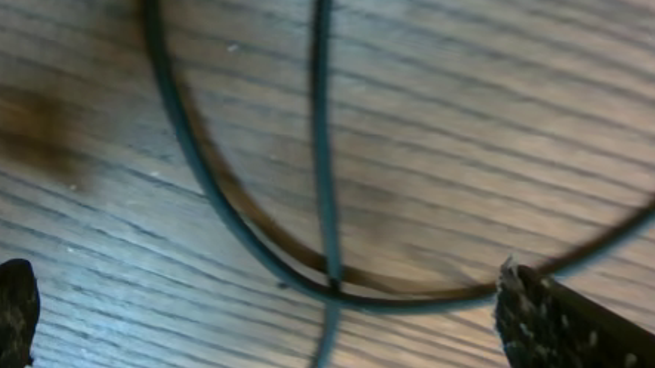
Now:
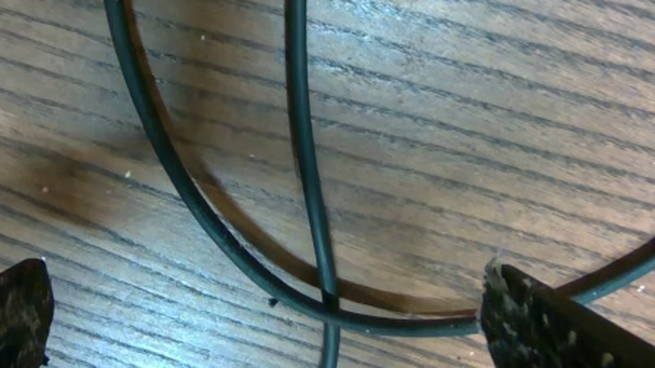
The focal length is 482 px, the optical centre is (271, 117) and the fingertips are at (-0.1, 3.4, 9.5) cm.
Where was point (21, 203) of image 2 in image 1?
[49, 199]
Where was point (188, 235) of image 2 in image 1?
[209, 229]
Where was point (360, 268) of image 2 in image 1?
[361, 255]
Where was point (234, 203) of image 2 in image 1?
[252, 200]
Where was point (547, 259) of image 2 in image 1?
[525, 246]
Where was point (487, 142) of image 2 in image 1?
[480, 147]
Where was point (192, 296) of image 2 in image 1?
[210, 282]
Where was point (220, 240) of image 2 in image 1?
[240, 235]
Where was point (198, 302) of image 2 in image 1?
[215, 287]
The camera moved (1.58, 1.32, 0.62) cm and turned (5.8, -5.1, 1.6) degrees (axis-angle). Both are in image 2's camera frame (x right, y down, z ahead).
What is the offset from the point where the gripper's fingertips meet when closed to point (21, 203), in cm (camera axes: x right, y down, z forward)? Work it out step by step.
In image 1: (49, 199)
Lens distortion: small
With the camera's turn undone = (49, 199) rotated by (-5.8, 5.1, -1.6) degrees = (98, 252)
Disparity in x = 98 - 21 = 77 px
Pixels from centre = 98 - 271 = -173 px
Depth = (focal length · move right - pixels from centre · move ahead) / disparity = (482 · 1.58 - (-173) · 0.62) / 77 = (761.56 - (-107.26)) / 77 = 868.82 / 77 = 11.3 cm
Right of the camera = (x - centre x) · depth / focal length = (21 - 271) · 11.3 / 482 = -5.9 cm
Down from the camera = (y - centre y) · depth / focal length = (203 - 117) · 11.3 / 482 = 2.0 cm
Offset = (right, down, depth) - fingertips = (-5.9, 2.0, 11.3) - (-0.1, 3.4, 9.5) = (-5.8, -1.4, 1.8) cm
Between the fingers? no
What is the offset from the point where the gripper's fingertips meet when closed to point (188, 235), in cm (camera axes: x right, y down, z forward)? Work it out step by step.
In image 1: (209, 229)
Lens distortion: small
With the camera's turn undone = (209, 229) rotated by (-5.8, 5.1, -1.6) degrees = (255, 282)
Disparity in x = 255 - 188 = 67 px
Pixels from centre = 255 - 271 = -16 px
Depth = (focal length · move right - pixels from centre · move ahead) / disparity = (482 · 1.58 - (-16) · 0.62) / 67 = (761.56 - (-9.92)) / 67 = 771.48 / 67 = 11.5 cm
Right of the camera = (x - centre x) · depth / focal length = (188 - 271) · 11.5 / 482 = -2.0 cm
Down from the camera = (y - centre y) · depth / focal length = (235 - 117) · 11.5 / 482 = 2.8 cm
Offset = (right, down, depth) - fingertips = (-2.0, 2.8, 11.5) - (-0.1, 3.4, 9.5) = (-1.9, -0.6, 2.0) cm
Between the fingers? no
